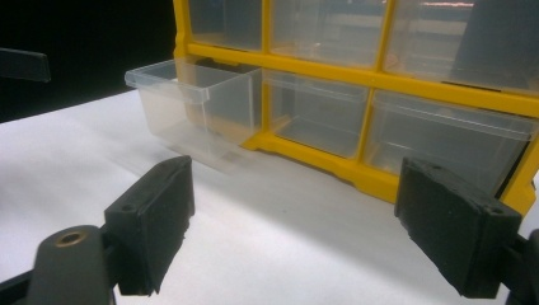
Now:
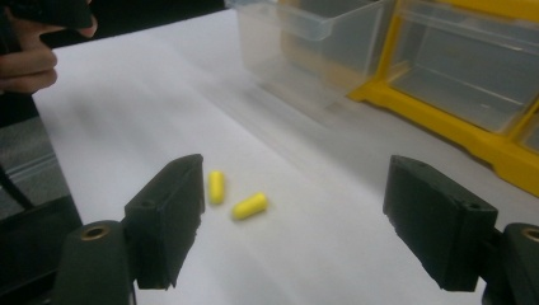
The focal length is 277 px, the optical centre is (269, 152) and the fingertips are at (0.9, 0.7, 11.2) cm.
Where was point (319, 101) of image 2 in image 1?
[215, 151]
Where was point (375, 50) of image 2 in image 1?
[255, 108]
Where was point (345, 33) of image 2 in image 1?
[223, 97]
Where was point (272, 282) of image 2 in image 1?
out of view
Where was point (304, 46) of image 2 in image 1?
[198, 110]
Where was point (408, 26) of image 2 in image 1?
[279, 90]
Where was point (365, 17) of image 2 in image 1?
[238, 85]
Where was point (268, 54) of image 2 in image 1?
[174, 121]
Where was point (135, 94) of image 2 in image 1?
[42, 166]
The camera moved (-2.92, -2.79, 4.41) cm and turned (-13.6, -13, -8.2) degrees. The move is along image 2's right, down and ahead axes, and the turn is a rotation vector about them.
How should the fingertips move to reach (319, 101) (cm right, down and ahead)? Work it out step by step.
Match in image 1: (215, 151)
Lens distortion: small
With the camera's turn undone = (215, 151) rotated by (13.6, 13, 8.2) degrees = (283, 81)
Disparity in x = 283 - 319 = -36 px
Pixels from centre = 283 - 269 = 14 px
Depth = (focal length * move right - pixels from centre * move ahead) / disparity = (277 * (-2.92) - 14 * 4.41) / (-36) = (-808.84 - 61.74) / (-36) = -870.58 / (-36) = 24.2 cm
Right of the camera = (x - centre x) * depth / focal length = (319 - 269) * 24.2 / 277 = 4.4 cm
Down from the camera = (y - centre y) * depth / focal length = (101 - 152) * 24.2 / 277 = -4.5 cm
From the fingertips = (right, down, depth) - fingertips = (4.4, -4.5, 24.2) - (0.9, 0.7, 11.2) = (3.5, -5.2, 13.0) cm
Would the fingertips close on that exact spot? no
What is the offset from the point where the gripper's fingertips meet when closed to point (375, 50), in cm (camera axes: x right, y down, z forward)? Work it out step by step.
Match in image 1: (255, 108)
Lens distortion: small
With the camera's turn undone = (255, 108) rotated by (13.6, 13, 8.2) degrees = (332, 38)
Disparity in x = 332 - 375 = -43 px
Pixels from centre = 332 - 269 = 63 px
Depth = (focal length * move right - pixels from centre * move ahead) / disparity = (277 * (-2.92) - 63 * 4.41) / (-43) = (-808.84 - 277.83) / (-43) = -1086.67 / (-43) = 25.3 cm
Right of the camera = (x - centre x) * depth / focal length = (375 - 269) * 25.3 / 277 = 9.7 cm
Down from the camera = (y - centre y) * depth / focal length = (50 - 152) * 25.3 / 277 = -9.3 cm
From the fingertips = (right, down, depth) - fingertips = (9.7, -9.3, 25.3) - (0.9, 0.7, 11.2) = (8.8, -10.0, 14.1) cm
Would the fingertips close on that exact spot? no
